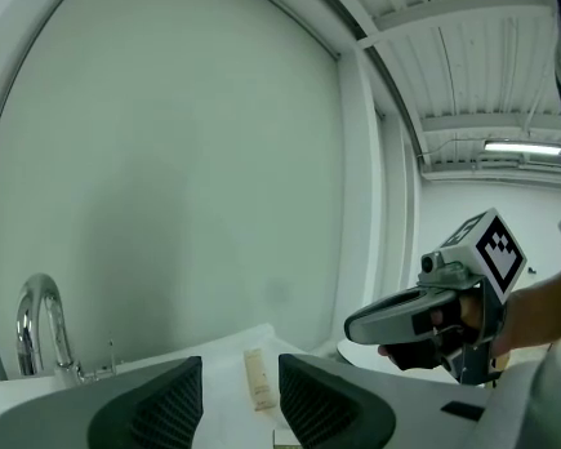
How far does the spot at pixel 90,256 lie from the point of view of this shot? A rough figure will do.
Answer: 311 millimeters.
Let me know the depth of the spot at pixel 254,422. A rough figure will do.
Answer: 231 millimeters.
distance camera the spot at pixel 253,298
A rough figure will do.
Answer: 690 millimeters.
I'd like the distance from the camera to the spot at pixel 305,155. A rough figure will do.
Answer: 972 millimeters.
I need to know: is the spot at pixel 324,316 over 640 millimeters from the camera? Answer yes or no.
Answer: Yes.
Need depth of the spot at pixel 192,378 from the camera. A rough figure will do.
Answer: 66 millimeters.
For the log: distance between the spot at pixel 192,378 and the spot at pixel 324,316? A rough figure will do.
Answer: 1221 millimeters.
depth from camera for the spot at pixel 241,349
A rough figure will do.
Answer: 447 millimeters.
